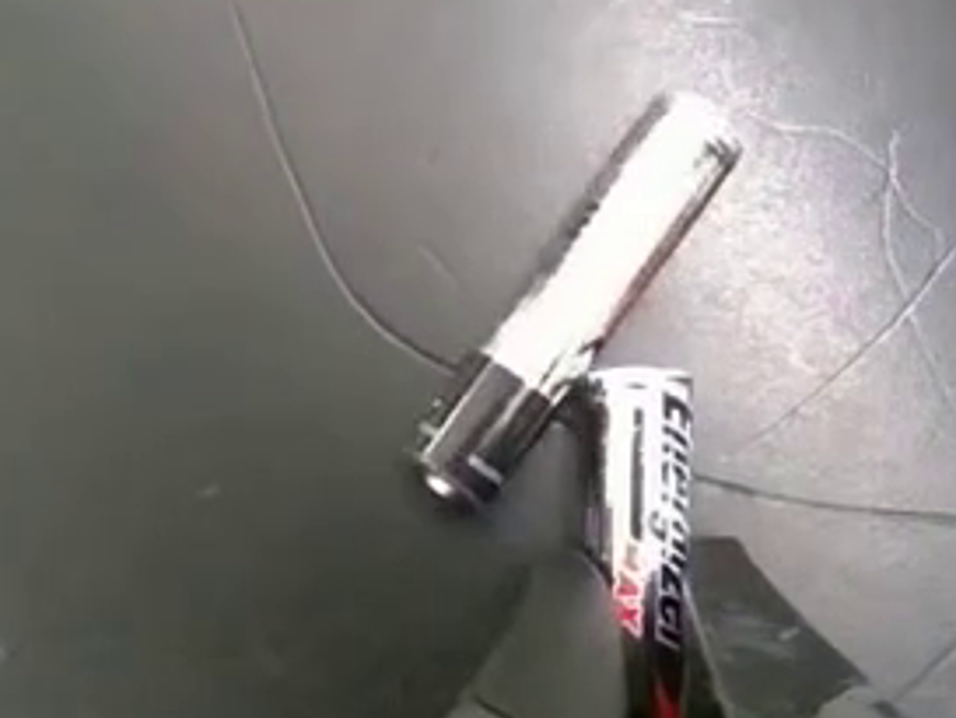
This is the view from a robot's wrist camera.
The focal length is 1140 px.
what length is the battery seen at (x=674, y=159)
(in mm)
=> around 41 mm
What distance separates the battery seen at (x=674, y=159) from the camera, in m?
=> I'd say 0.098 m.
